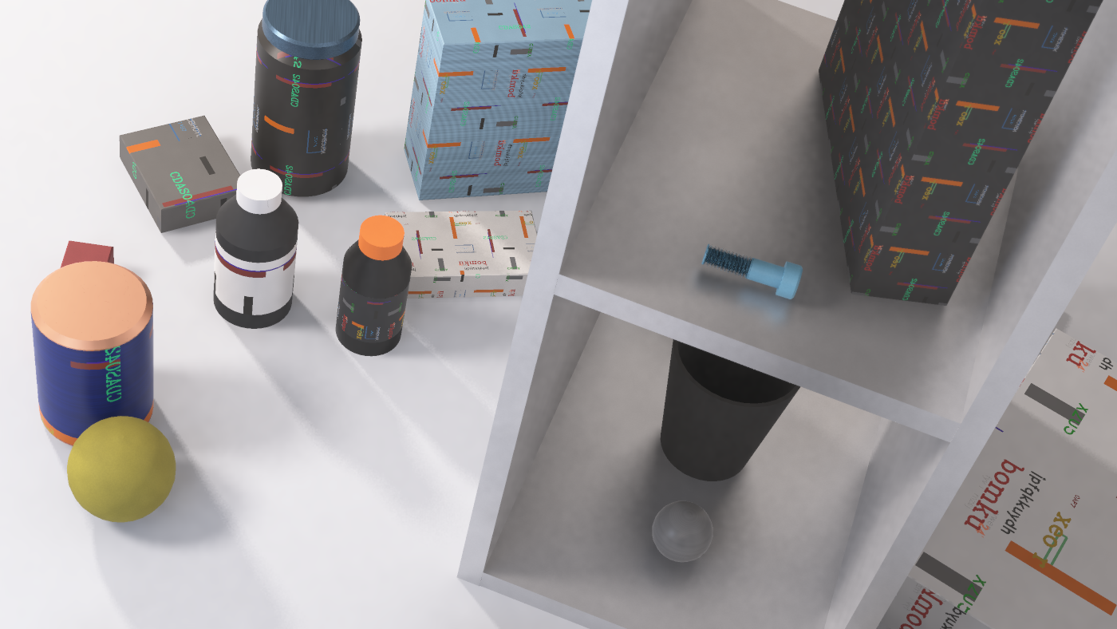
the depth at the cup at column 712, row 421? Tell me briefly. Roughly 1114 millimeters.
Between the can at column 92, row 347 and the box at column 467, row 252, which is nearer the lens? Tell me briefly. The can, by the look of it.
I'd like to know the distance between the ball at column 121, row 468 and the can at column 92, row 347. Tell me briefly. About 76 millimeters apart.
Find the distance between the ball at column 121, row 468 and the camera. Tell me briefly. Depth: 1047 millimeters.
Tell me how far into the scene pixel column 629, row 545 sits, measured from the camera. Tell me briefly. Looks like 1129 millimeters.
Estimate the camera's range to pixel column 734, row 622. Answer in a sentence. The depth is 1104 millimeters.
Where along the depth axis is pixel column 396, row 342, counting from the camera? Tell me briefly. Close to 1225 millimeters.
